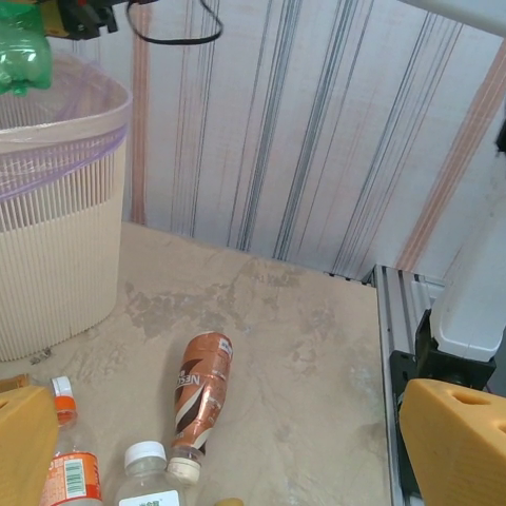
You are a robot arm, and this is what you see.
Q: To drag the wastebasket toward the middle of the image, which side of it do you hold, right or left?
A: right
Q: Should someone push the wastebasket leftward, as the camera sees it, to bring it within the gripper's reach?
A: no
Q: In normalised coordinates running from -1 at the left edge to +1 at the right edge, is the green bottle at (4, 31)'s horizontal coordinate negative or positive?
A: negative
